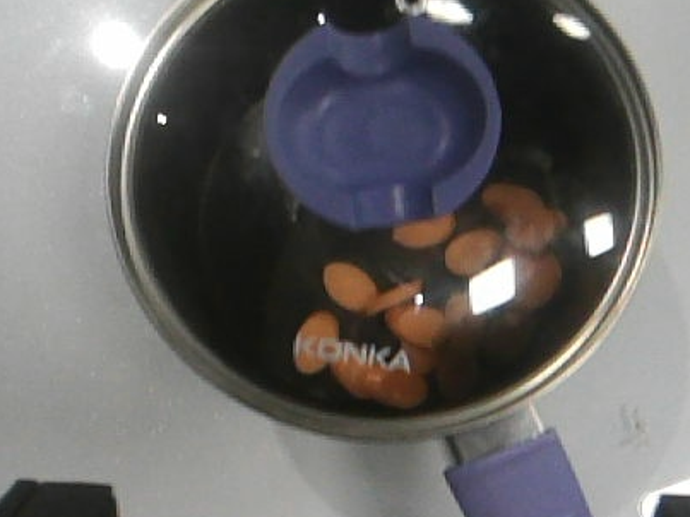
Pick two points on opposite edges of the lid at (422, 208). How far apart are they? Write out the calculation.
Real size ≈ 16.7 cm
Edge pixels: (112, 208), (653, 208)
Apparent size = 653 - 112 = 541 px
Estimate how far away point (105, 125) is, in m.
0.353
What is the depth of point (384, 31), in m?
0.217
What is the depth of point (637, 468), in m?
0.339
